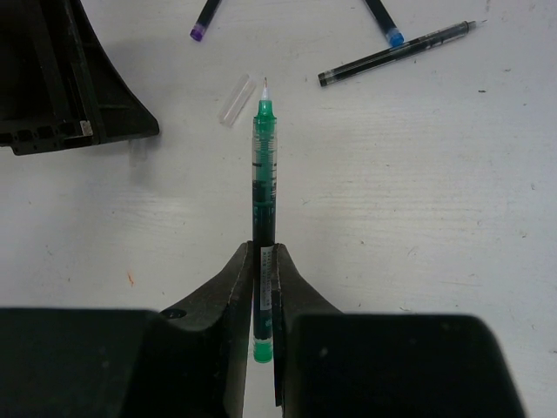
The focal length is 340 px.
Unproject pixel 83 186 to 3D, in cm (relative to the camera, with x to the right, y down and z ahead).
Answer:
(-17.9, -2.5, 31.1)

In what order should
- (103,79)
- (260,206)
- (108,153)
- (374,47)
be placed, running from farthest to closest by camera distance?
(108,153)
(374,47)
(103,79)
(260,206)

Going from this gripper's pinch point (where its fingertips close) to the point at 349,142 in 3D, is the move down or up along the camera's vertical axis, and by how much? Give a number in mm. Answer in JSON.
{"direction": "up", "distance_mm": 70}

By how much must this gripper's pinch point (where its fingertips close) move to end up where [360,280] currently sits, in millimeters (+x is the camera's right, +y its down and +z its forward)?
(64, 30, 90)

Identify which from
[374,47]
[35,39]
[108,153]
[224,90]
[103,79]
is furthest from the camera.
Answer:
[108,153]

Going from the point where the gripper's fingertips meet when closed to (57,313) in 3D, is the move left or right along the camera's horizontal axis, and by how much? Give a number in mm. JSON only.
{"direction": "left", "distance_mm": 16}

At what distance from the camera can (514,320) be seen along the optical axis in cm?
21.3

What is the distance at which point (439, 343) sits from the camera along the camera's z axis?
32mm

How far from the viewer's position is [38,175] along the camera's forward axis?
32.6cm

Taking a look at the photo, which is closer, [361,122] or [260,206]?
[260,206]

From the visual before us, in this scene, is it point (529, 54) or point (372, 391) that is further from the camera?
point (529, 54)

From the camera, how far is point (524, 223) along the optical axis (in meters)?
0.219

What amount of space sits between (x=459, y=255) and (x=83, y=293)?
0.302 m

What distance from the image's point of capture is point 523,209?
0.220 metres

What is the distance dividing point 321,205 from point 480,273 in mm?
115

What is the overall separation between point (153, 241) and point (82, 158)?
113 mm

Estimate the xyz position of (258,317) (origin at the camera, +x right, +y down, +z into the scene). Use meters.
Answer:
(-0.009, 0.044, 0.146)

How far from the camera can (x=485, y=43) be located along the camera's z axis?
0.240 m

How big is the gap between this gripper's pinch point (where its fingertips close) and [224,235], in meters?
0.126

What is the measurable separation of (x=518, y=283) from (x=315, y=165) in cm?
15.5

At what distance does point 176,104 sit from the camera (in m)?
0.298

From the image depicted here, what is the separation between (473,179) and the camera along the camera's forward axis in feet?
0.755

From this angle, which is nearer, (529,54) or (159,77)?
(529,54)

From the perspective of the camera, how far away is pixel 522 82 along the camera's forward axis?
231 millimetres

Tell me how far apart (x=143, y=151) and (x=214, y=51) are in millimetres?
108

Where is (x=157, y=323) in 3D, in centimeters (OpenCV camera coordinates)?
(-1.4, 1.3, 4.0)

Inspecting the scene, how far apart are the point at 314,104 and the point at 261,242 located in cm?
16.4
